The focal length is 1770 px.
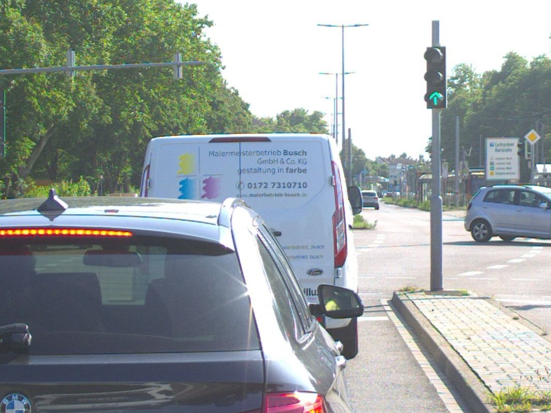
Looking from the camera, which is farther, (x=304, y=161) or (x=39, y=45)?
(x=39, y=45)

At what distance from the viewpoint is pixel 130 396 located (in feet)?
15.2

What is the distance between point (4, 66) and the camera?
59606 mm

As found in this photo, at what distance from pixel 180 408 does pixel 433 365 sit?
415 inches

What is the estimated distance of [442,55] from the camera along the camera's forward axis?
22917mm

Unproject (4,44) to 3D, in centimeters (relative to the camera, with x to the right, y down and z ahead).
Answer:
(-906, -541, 5935)

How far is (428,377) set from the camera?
555 inches

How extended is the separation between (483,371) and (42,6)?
5436 centimetres

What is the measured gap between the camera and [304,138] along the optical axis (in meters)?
14.8

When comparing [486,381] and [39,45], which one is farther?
[39,45]

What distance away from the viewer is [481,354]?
14.6m

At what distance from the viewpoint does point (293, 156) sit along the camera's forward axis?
14811mm

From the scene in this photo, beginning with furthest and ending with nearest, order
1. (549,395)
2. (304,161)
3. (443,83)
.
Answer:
(443,83) > (304,161) > (549,395)

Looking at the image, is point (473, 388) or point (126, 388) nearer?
point (126, 388)

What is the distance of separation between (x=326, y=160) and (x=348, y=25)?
6373 centimetres

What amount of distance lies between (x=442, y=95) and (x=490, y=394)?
11357mm

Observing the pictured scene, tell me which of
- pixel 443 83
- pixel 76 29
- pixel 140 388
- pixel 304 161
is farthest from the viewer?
pixel 76 29

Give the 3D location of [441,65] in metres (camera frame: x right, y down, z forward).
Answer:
(2.15, -1.82, 22.97)

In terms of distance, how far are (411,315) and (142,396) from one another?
52.3 feet

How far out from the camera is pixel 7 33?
59.7 meters

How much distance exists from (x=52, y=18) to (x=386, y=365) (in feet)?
176

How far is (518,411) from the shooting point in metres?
10.8

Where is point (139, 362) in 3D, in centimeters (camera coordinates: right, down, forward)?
(-36, 41, 463)
